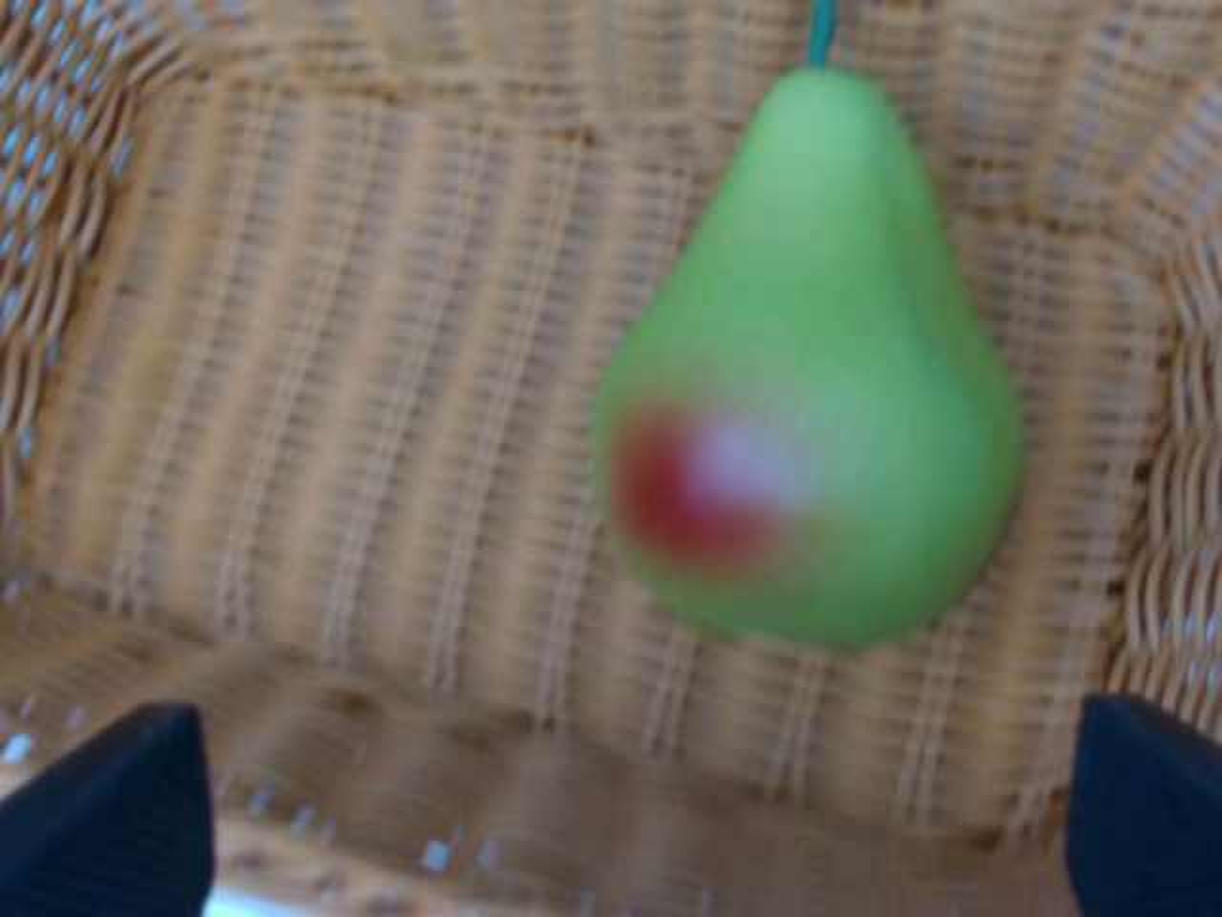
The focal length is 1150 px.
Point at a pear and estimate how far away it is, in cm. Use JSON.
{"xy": [808, 419], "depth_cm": 17.4}
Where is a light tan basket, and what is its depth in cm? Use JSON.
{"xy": [350, 243], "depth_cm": 25.8}
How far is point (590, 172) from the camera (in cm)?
25.3
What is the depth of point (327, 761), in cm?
20.6
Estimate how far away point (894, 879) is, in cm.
20.6
